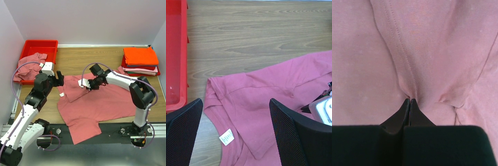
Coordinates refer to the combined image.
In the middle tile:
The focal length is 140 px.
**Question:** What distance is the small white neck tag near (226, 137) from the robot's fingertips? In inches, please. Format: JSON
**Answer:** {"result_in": 8.4}

